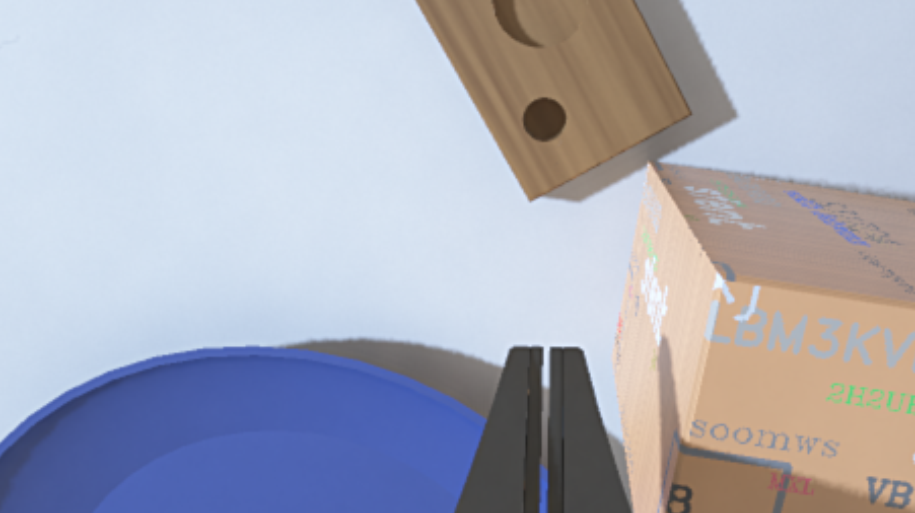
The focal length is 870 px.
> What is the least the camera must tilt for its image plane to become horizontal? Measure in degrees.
17
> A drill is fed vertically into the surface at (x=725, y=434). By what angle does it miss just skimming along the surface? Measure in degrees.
90
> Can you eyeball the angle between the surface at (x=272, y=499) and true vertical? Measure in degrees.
90
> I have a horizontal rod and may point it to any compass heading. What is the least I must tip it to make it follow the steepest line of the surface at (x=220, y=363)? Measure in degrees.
35
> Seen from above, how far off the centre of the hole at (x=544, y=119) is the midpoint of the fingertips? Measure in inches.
1.1
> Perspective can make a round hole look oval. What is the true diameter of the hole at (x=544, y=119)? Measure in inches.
0.4
